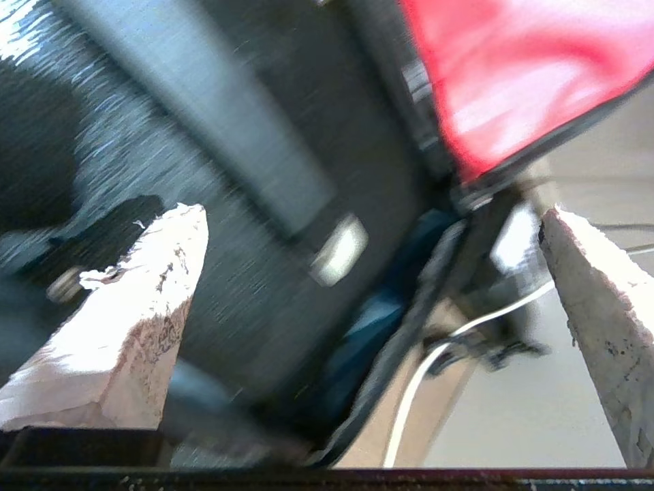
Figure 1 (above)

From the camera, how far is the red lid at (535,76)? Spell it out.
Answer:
nine inches
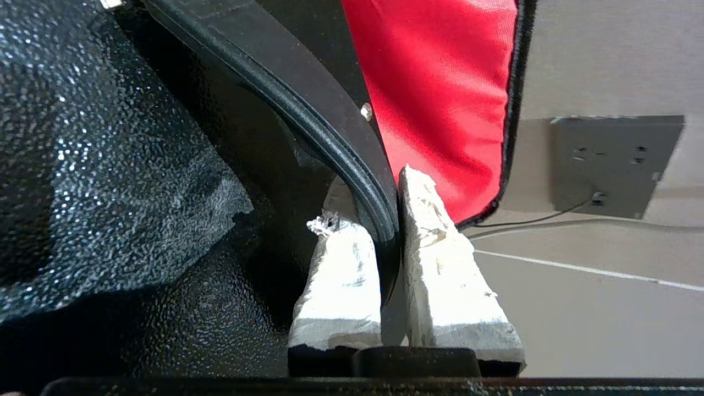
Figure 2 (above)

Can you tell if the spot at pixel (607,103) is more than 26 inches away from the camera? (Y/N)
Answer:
N
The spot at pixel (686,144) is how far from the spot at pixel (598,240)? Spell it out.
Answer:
nine inches
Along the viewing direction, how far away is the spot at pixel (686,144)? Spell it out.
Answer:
twelve inches
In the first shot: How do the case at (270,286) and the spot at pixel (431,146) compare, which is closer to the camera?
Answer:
the case at (270,286)
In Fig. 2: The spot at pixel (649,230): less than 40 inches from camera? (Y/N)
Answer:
Y
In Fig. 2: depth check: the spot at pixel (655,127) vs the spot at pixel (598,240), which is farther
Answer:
the spot at pixel (598,240)
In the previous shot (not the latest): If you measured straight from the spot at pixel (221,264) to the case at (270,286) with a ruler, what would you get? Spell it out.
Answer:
one inch
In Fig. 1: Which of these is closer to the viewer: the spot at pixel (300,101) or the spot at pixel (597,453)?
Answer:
the spot at pixel (300,101)
